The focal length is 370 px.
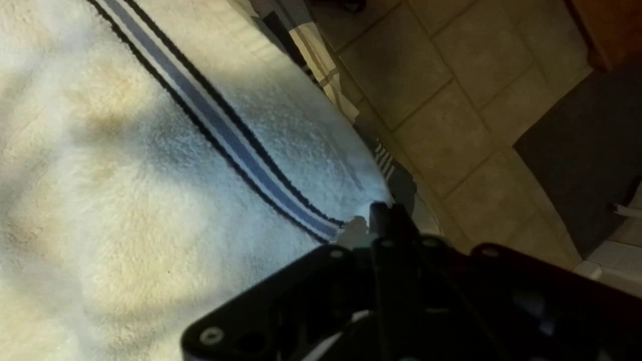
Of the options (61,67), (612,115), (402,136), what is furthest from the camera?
(612,115)

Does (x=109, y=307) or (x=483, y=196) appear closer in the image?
(x=109, y=307)

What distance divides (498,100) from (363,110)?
1.652ft

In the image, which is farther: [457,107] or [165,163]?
[457,107]

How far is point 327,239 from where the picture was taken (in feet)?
0.672

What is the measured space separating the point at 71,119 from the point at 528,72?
4.804 feet

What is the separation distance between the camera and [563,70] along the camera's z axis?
135.0 cm

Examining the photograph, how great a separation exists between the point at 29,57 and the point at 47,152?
0.049m

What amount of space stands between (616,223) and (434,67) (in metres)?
1.034

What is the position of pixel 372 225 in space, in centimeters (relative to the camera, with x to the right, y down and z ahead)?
(2.1, 1.8, 15.8)

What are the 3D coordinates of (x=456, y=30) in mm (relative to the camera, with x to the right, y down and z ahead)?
(444, -508, 1227)

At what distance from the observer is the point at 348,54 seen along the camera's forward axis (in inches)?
45.31

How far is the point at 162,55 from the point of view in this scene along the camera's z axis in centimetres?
19.7

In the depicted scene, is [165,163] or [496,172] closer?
[165,163]

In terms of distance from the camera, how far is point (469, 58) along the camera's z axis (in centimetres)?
125.2

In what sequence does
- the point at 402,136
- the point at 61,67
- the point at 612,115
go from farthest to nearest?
the point at 612,115
the point at 402,136
the point at 61,67

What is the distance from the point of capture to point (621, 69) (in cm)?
141.4

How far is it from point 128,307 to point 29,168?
0.088 meters

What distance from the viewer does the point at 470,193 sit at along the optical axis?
132.7 cm

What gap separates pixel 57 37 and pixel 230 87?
9.1cm

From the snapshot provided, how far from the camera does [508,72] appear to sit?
1.297 m

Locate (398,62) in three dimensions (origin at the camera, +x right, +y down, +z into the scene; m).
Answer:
(0.244, -0.391, 1.195)

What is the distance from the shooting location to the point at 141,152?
0.202 m
